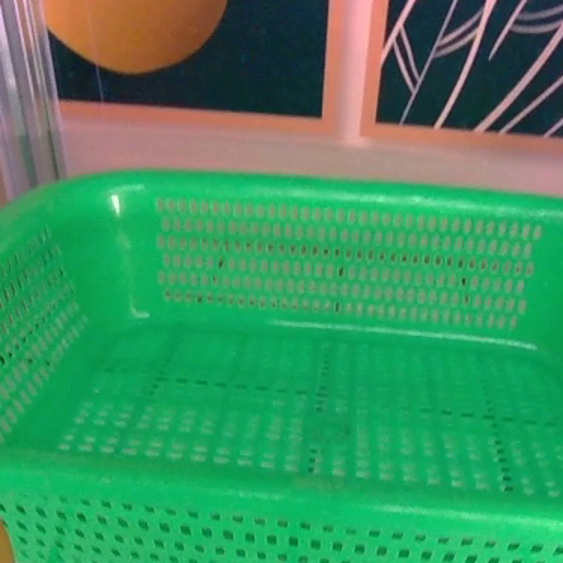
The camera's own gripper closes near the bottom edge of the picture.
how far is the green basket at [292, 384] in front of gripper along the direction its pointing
23.1 cm.
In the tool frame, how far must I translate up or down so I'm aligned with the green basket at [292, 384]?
11.1 cm down.
